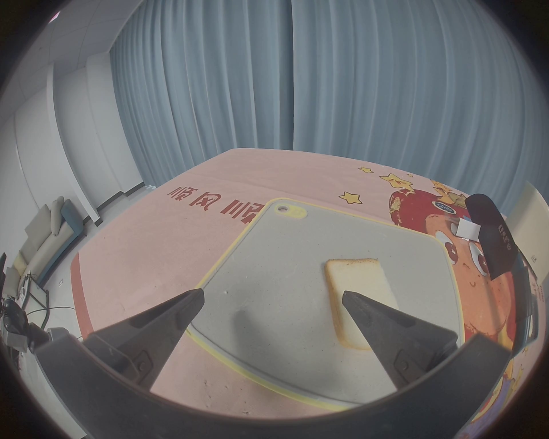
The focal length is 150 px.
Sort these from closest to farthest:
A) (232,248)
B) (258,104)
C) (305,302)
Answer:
(305,302) → (232,248) → (258,104)

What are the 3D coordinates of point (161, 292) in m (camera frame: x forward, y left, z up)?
(0.118, 0.112, -0.073)

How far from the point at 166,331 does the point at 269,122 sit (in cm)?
105.3

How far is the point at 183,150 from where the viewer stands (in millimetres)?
1352

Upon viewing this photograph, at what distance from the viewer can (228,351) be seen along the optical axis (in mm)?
82

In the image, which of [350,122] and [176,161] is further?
[176,161]

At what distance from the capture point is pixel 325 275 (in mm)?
125

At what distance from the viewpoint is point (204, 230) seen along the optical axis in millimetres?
183

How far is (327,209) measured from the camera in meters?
0.197

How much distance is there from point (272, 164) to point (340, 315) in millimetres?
330

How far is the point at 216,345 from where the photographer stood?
0.085m

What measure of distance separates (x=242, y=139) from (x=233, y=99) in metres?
0.301

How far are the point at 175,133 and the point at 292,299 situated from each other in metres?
1.833

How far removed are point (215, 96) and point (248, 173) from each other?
1070 mm

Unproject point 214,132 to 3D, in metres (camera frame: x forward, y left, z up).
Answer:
(1.054, 0.484, 0.715)

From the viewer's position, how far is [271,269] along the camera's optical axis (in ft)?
0.440

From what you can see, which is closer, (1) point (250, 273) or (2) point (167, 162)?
(1) point (250, 273)

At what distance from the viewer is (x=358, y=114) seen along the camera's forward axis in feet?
2.059

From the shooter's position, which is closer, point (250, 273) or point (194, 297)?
point (194, 297)

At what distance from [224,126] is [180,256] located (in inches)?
47.95

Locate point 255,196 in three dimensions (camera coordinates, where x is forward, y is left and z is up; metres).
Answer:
(0.237, 0.030, 0.037)

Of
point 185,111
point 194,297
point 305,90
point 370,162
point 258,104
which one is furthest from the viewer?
point 185,111

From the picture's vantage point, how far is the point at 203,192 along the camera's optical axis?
0.869ft
